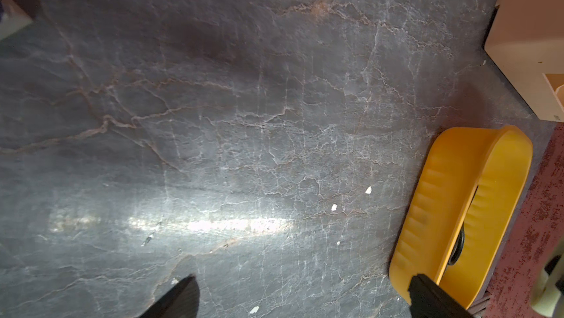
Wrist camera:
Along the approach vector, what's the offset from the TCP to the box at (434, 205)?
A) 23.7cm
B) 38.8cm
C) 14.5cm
C) 14.5cm

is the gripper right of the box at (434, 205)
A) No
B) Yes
A) No

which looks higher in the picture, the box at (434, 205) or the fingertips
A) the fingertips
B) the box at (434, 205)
B) the box at (434, 205)

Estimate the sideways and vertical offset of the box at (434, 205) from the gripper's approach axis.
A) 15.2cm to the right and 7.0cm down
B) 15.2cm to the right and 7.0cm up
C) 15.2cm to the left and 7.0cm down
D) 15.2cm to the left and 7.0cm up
A) 15.2cm to the right and 7.0cm down

